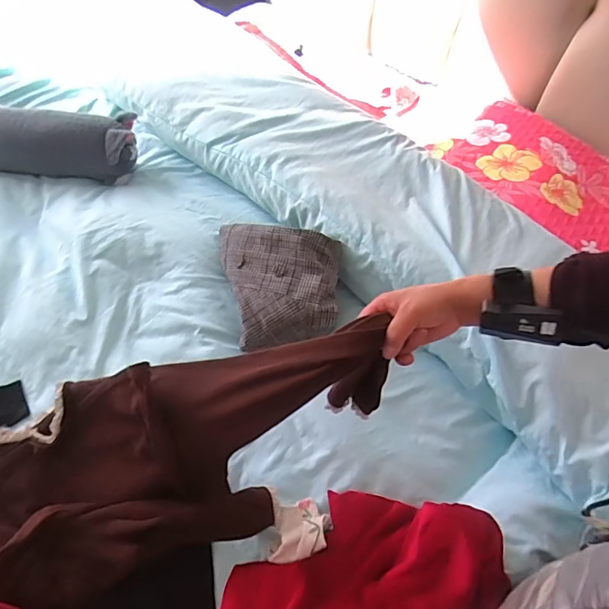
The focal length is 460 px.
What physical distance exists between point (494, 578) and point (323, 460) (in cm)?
25.3

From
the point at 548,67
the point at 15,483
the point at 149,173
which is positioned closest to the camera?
the point at 15,483

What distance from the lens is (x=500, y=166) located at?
3.608ft

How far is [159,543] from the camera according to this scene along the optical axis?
1.957ft

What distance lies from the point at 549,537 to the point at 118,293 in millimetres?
793

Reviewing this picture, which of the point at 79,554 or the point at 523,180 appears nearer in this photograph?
the point at 79,554

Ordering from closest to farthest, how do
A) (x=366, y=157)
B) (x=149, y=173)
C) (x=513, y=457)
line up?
(x=513, y=457) < (x=366, y=157) < (x=149, y=173)

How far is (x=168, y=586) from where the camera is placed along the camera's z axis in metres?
0.626

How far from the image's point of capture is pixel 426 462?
729 millimetres

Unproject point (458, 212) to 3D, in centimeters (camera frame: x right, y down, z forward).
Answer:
(28.8, -17.5, 87.4)

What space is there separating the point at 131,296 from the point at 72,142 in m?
0.437

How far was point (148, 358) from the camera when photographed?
2.606 feet

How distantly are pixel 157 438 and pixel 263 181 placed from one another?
0.565 metres

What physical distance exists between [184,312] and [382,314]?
459mm

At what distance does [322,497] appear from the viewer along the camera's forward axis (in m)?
0.685

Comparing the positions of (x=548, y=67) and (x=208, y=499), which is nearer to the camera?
(x=208, y=499)

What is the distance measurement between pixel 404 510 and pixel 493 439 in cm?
19.5

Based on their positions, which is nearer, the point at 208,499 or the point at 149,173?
the point at 208,499

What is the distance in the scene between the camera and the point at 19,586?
551 mm

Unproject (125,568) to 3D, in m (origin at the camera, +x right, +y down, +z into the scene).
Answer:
(-0.228, 0.335, 0.589)

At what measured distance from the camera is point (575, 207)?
103.4 cm

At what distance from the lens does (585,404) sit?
697 mm

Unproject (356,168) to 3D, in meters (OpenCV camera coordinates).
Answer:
(0.106, -0.285, 0.951)
